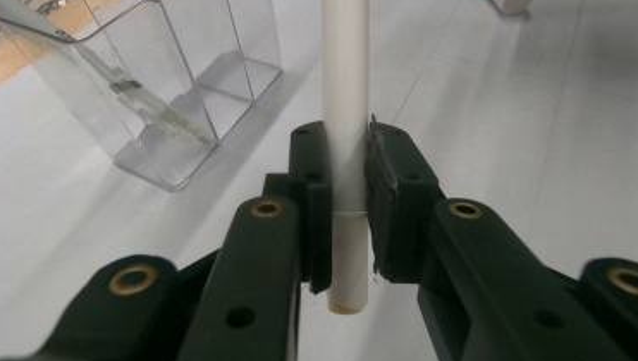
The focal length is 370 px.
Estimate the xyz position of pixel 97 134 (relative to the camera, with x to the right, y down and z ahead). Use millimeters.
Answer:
(-124, -25, 208)

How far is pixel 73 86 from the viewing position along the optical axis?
0.568ft

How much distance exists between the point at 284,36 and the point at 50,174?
19.7 centimetres

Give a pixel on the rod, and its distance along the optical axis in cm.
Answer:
(346, 88), 8.9 cm

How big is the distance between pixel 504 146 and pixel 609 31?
15.7 cm

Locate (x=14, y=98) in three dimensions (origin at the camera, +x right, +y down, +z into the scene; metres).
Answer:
(-0.234, -0.063, 0.287)

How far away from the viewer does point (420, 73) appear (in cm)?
27.1

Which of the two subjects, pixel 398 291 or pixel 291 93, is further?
pixel 291 93

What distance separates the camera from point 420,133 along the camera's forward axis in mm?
236

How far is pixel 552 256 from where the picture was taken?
0.181 m

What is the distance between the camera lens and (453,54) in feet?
0.926

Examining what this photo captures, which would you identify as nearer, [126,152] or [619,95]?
[126,152]

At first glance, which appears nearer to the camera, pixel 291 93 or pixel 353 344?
pixel 353 344

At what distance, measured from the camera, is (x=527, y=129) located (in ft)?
0.761

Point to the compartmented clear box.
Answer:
(169, 79)

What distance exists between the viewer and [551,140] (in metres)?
0.226

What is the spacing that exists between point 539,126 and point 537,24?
117mm

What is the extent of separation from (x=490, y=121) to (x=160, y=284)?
23.0 centimetres

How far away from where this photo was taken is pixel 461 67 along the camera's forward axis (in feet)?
0.891
